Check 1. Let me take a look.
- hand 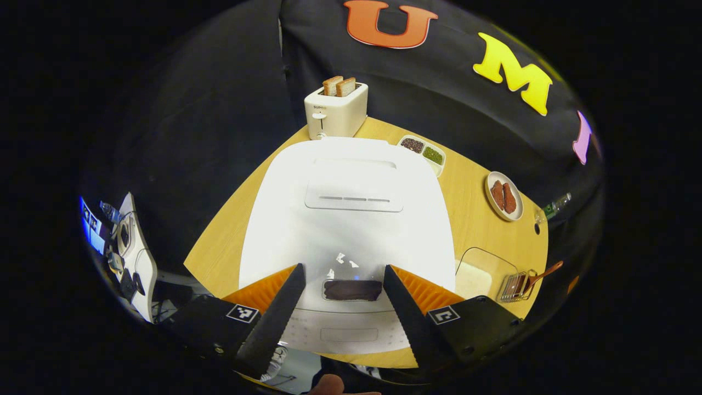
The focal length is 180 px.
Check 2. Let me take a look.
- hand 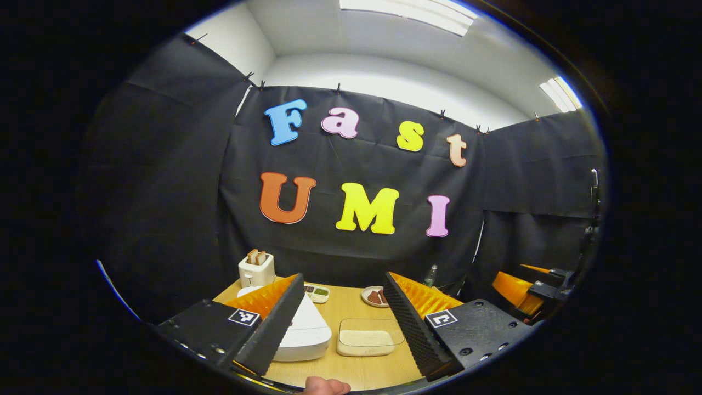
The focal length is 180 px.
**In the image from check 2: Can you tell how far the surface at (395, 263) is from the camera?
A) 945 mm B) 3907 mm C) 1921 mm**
A

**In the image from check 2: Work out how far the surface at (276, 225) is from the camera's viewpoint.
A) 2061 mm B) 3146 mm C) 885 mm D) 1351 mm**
C

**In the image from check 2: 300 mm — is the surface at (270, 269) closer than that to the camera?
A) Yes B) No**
B

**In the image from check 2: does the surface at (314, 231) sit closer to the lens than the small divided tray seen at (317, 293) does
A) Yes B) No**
B

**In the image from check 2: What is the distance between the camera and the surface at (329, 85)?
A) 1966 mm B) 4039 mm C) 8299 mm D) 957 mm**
D

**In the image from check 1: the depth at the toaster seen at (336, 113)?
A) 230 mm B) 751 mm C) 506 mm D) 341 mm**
D

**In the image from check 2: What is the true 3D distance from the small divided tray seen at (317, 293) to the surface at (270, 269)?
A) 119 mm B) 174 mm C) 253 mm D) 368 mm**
C

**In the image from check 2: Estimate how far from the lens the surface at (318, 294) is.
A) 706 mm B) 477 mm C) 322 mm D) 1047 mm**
A

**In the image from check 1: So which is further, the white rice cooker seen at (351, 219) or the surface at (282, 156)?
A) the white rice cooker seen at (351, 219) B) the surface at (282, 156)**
B

